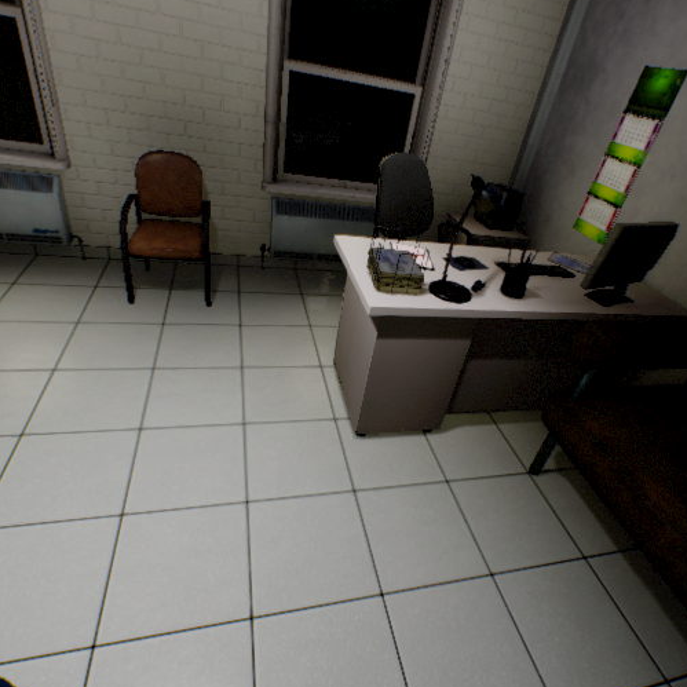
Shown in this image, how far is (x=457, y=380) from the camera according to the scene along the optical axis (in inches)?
92.7

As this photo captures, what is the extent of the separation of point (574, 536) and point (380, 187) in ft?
7.96

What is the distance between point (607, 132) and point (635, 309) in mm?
1452

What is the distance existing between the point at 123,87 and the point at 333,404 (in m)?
2.59

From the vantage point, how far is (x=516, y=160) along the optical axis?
393 cm

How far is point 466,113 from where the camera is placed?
11.9 feet

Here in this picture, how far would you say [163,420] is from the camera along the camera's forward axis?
2.35m

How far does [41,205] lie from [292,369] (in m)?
2.22

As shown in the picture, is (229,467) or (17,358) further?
(17,358)

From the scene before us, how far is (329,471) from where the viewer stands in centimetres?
221

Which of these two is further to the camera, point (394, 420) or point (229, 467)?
point (394, 420)

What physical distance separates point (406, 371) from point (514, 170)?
9.10 feet

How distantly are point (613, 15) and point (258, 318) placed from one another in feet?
10.5

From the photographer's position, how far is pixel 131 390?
2.51m

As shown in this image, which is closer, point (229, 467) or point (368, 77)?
point (229, 467)

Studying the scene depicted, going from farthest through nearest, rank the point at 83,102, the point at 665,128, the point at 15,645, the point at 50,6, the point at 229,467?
the point at 83,102
the point at 50,6
the point at 665,128
the point at 229,467
the point at 15,645

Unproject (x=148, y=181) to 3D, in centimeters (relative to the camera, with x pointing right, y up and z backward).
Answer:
(-138, 115, -326)

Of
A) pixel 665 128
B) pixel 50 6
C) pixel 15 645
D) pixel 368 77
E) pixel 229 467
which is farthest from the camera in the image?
pixel 368 77

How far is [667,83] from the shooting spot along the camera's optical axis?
2522 millimetres

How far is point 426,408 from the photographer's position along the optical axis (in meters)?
2.37

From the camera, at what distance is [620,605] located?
179cm

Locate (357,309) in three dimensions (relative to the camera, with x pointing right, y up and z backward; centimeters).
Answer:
(8, 18, -235)

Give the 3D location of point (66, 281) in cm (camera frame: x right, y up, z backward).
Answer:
(-200, 45, -337)
